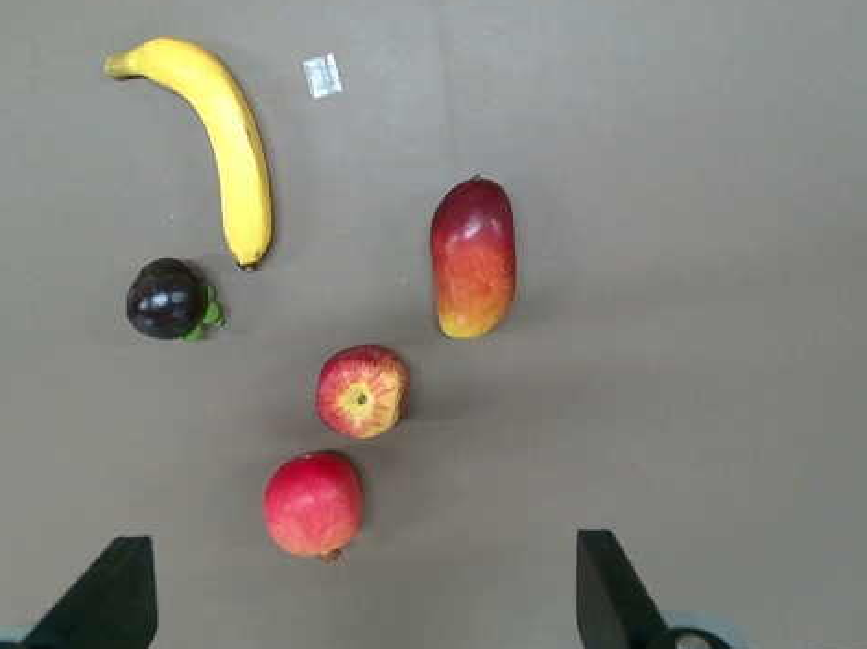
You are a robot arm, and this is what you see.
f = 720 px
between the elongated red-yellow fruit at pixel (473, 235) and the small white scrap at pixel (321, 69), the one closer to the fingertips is the elongated red-yellow fruit.
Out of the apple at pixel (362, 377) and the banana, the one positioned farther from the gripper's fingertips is the banana.
